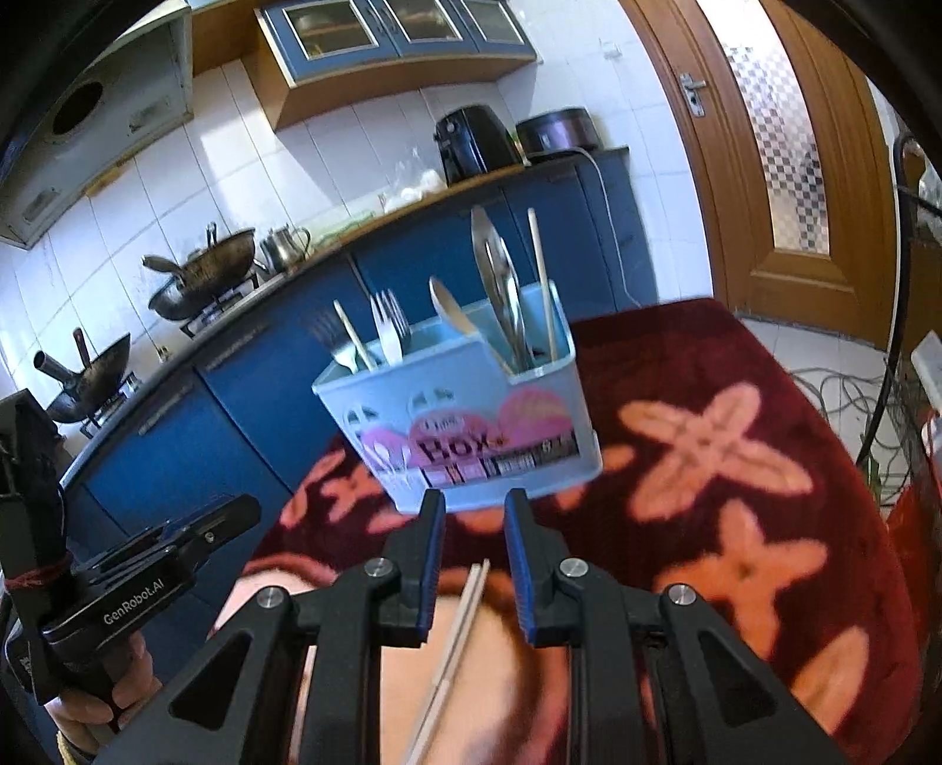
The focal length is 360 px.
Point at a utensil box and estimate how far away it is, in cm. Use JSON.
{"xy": [443, 418], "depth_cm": 24.6}
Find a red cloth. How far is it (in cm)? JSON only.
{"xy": [727, 487], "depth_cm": 20.0}
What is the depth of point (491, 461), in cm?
26.6
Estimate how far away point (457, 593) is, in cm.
22.4
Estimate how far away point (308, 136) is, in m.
0.90
